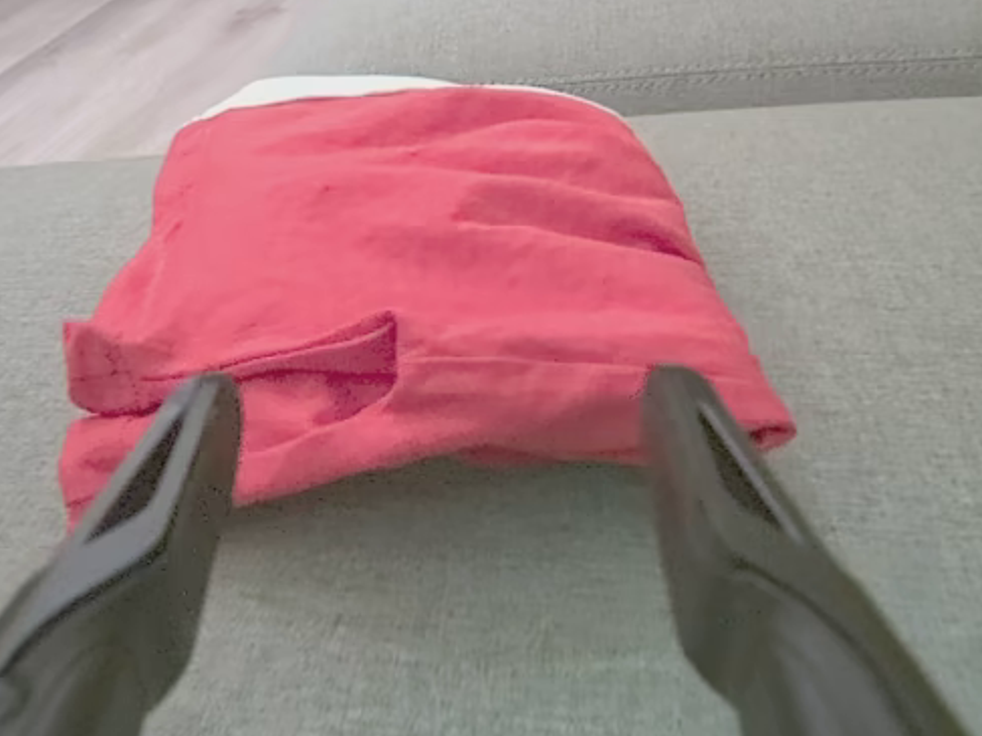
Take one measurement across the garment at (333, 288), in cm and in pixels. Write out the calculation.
Physical span ≈ 15.2 cm
Edge pixels: (93, 314), (695, 249)
Span in the image = √((695 − 93)² + (314 − 249)²) = 605 px
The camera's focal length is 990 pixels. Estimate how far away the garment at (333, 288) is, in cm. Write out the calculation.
Distance from the camera = focal length × physical span ÷ span in the image = 990 × 15.2 ÷ 605 = 24.9 cm
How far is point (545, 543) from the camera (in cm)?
21.1
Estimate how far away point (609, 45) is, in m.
0.59
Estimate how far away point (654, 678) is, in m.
0.18
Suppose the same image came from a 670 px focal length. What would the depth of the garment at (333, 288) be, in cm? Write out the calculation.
Distance from the camera = focal length × physical span ÷ span in the image = 670 × 15.2 ÷ 605 = 16.8 cm
